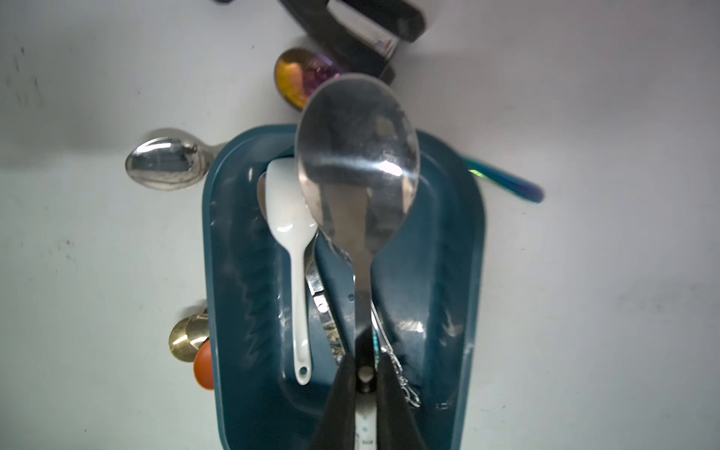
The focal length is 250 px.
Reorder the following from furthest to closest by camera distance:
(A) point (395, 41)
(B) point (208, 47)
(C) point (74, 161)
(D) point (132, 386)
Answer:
1. (D) point (132, 386)
2. (C) point (74, 161)
3. (B) point (208, 47)
4. (A) point (395, 41)

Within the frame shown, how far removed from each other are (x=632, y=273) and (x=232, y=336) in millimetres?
296

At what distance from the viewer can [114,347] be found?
26.4cm

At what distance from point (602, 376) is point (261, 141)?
0.987ft

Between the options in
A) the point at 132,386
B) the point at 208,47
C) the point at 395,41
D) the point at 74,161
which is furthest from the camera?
the point at 132,386

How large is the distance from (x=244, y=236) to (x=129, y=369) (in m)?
0.22

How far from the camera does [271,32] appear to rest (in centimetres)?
19.1

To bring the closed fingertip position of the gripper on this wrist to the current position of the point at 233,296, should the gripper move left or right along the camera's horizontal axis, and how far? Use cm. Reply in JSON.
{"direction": "left", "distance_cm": 9.3}

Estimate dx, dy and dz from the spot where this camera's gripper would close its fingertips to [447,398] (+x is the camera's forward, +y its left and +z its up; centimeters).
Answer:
(7.5, -5.9, -5.9)

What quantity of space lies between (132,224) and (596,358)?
16.21 inches

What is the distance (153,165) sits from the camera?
0.687 feet

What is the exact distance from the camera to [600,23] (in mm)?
163

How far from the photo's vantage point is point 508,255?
0.636 feet

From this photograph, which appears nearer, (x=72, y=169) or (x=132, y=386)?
(x=72, y=169)

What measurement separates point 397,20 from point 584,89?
133 millimetres

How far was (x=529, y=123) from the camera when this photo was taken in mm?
178

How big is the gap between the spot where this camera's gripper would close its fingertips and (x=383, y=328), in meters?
0.12

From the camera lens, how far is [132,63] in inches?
8.23

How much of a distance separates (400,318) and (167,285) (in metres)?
0.22

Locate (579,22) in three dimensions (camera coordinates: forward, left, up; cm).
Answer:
(16.5, -14.4, 12.3)

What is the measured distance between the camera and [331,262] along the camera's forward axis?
212 mm

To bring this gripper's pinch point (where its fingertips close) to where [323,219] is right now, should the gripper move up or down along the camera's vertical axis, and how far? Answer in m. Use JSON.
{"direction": "up", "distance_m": 0.053}

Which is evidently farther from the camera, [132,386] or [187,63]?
[132,386]

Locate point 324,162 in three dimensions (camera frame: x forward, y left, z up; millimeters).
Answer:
(98, 13, 22)

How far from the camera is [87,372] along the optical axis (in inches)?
10.83

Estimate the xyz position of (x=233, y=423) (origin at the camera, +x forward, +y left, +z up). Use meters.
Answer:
(0.188, 0.094, -0.139)

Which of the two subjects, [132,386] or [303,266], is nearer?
[303,266]
